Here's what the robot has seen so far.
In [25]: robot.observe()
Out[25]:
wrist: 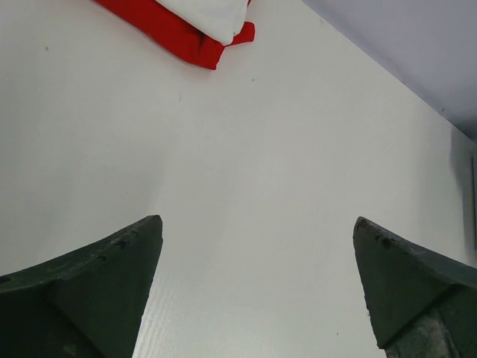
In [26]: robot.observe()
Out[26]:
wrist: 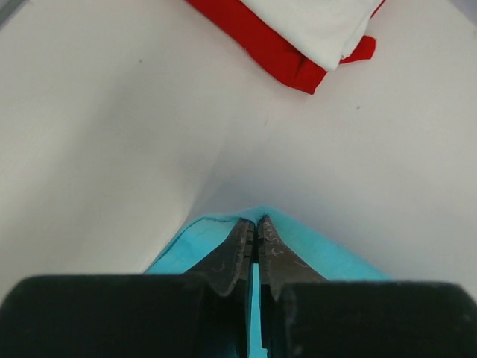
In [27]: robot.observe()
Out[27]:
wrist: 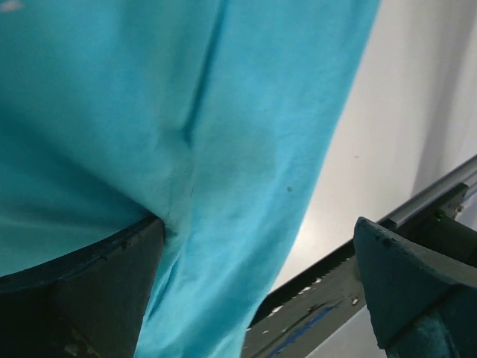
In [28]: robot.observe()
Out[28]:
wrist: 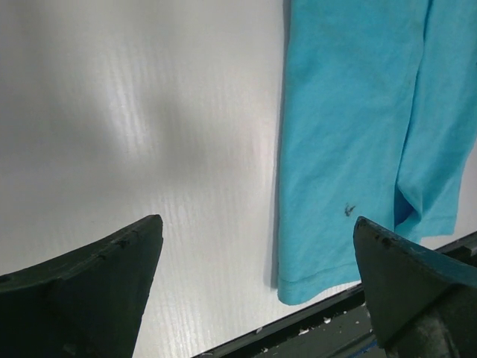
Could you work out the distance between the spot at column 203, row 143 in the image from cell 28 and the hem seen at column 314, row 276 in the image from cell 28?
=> Approximately 143mm.
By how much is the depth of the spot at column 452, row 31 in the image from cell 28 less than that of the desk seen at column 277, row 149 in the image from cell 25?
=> 184mm.
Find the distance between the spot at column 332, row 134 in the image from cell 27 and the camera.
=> Approximately 194mm.
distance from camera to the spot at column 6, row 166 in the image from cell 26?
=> Approximately 289mm.
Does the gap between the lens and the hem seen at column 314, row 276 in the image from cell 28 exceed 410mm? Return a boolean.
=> False
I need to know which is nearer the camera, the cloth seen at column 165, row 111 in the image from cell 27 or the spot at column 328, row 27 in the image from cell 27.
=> The cloth seen at column 165, row 111 in the image from cell 27.
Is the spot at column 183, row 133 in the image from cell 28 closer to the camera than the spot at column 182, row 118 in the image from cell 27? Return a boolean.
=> False
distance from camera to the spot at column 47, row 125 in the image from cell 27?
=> Approximately 108mm.
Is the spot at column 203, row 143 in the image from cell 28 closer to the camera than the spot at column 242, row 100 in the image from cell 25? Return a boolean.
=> True
